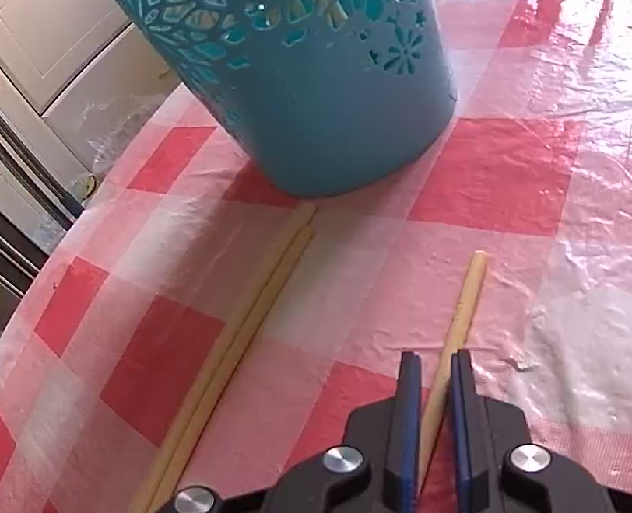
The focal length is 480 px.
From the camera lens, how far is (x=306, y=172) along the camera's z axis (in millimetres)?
192

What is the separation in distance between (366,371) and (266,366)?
0.039 meters

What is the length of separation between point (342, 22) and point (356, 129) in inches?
1.68

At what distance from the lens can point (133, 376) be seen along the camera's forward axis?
0.195 meters

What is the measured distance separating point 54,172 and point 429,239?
3.597 feet

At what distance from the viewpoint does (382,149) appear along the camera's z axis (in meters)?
0.181

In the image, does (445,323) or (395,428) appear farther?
(445,323)

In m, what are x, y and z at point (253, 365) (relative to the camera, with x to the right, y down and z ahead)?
(-0.023, 0.038, 0.166)

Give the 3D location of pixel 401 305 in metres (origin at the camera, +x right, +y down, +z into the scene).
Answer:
(0.027, 0.016, 0.149)

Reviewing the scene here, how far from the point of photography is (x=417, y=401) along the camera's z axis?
0.333ft

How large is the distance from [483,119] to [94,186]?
898 mm

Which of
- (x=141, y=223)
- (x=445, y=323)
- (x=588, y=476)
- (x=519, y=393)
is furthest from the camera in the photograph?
(x=141, y=223)

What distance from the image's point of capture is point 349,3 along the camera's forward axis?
137 millimetres

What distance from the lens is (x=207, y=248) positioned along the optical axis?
222 millimetres

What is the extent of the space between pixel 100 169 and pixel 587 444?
1031mm

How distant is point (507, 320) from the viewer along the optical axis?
5.00 inches

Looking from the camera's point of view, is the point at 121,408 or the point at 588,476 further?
the point at 121,408

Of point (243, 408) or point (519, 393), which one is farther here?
point (243, 408)

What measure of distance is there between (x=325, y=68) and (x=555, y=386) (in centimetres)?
12.1

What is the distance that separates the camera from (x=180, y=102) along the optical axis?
345 millimetres

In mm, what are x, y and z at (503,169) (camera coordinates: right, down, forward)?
(67, -32, 161)

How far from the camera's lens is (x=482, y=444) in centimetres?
8.2

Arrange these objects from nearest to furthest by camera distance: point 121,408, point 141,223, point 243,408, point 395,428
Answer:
point 395,428, point 243,408, point 121,408, point 141,223
